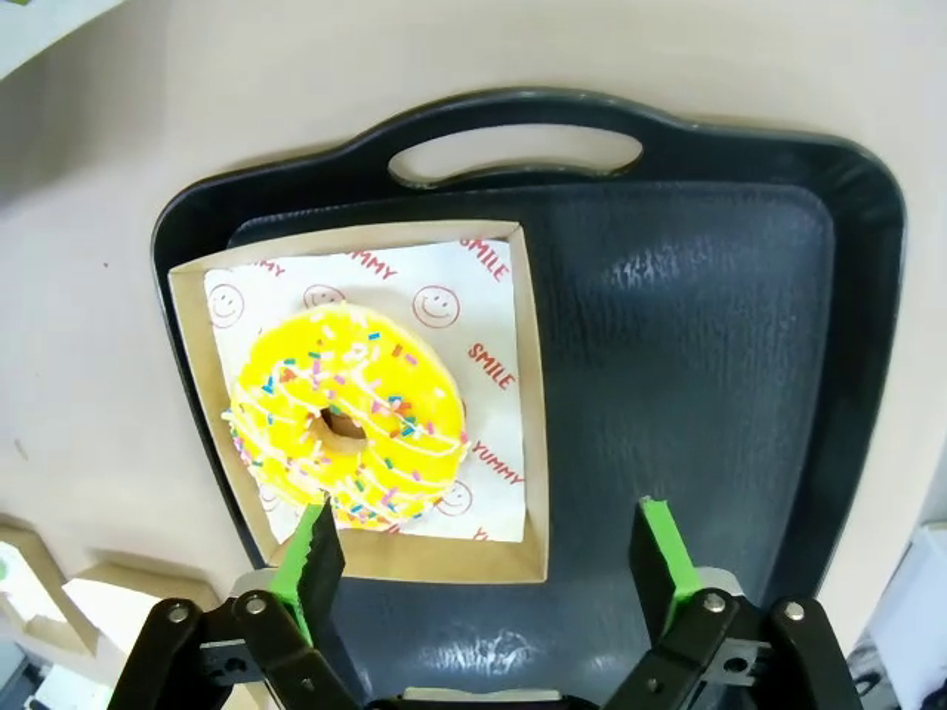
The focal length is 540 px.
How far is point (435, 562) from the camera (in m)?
0.223
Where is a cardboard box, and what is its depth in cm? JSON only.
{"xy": [406, 558], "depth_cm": 22.6}
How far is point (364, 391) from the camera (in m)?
0.178
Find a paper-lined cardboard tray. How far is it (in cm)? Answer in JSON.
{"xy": [491, 247], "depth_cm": 17.9}
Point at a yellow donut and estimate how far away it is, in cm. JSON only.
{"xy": [333, 373], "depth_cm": 17.7}
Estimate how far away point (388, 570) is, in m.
0.222
